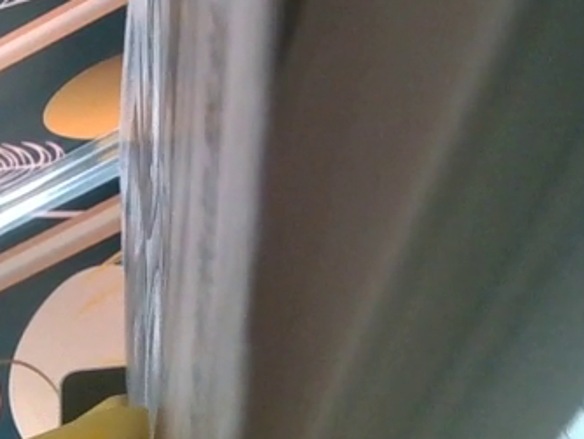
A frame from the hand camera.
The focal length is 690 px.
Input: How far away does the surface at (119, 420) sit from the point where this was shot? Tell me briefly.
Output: I'd estimate 8.3 cm.
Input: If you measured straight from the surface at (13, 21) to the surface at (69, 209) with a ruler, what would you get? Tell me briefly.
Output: Straight line: 32.9 cm.
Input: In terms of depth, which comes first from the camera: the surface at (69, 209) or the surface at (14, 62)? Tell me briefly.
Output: The surface at (14, 62) is nearer the lens.
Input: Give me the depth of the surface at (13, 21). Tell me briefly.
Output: It's about 57.1 cm away.
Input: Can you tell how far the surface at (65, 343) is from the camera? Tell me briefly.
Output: About 82.2 cm.
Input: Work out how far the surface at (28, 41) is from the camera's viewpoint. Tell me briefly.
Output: It's about 60.2 cm away.
